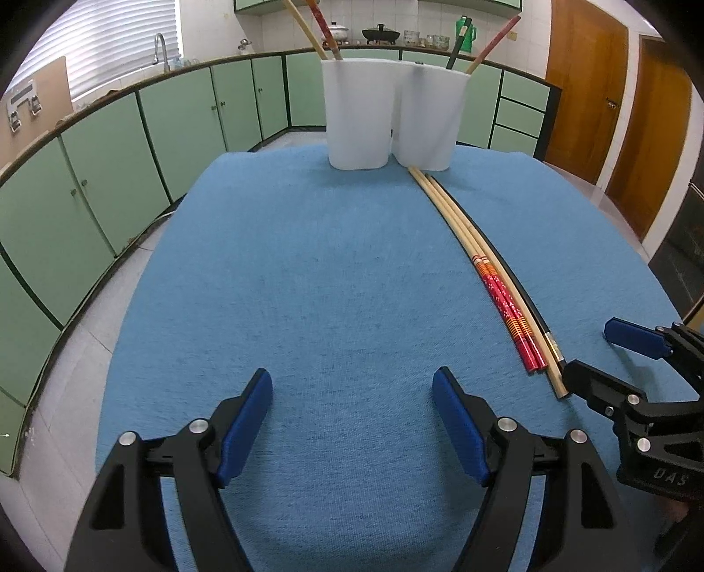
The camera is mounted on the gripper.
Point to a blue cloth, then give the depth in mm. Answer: [308, 286], 163 millimetres
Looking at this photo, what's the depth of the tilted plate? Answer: I'd need a view that shows the tilted plate, and this one doesn't.
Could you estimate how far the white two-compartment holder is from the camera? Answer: Approx. 218 millimetres.
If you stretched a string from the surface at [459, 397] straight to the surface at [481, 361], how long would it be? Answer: Approx. 48 millimetres.
